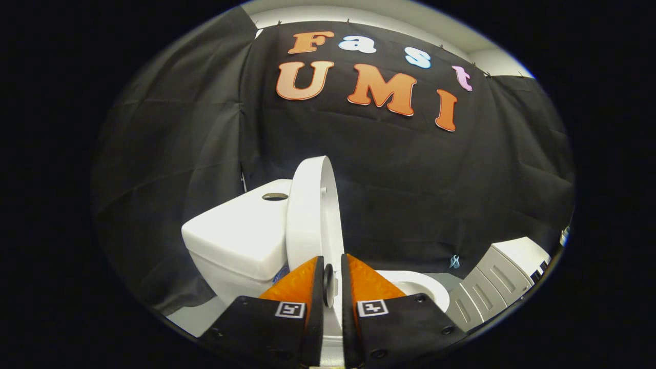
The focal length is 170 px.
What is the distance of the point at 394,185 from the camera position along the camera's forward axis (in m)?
0.952

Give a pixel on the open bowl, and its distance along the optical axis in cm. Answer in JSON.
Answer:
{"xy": [417, 287], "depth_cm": 46.7}

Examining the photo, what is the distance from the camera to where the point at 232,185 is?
84.2 centimetres

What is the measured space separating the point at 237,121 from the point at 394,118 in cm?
91.9

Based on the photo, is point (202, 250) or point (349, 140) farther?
point (349, 140)

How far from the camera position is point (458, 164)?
2.906 feet

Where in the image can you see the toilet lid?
[313, 215]

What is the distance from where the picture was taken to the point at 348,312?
6.3 cm

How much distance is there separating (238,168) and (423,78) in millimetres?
1347

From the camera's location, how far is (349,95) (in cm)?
80.5

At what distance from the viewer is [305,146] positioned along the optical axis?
3.006 ft

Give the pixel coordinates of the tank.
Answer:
(241,230)

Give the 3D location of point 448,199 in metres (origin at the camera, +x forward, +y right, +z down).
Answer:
(0.958, 0.794, 0.065)

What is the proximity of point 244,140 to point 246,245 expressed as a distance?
95.9 centimetres

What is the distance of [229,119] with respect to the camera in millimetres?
747

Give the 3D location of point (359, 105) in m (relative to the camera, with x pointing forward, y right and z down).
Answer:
(0.824, 0.151, -0.553)

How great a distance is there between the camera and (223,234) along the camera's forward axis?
153 mm

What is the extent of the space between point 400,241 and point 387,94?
3.592 ft

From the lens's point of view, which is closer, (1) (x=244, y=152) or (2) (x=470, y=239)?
(1) (x=244, y=152)

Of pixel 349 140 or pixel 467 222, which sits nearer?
pixel 349 140
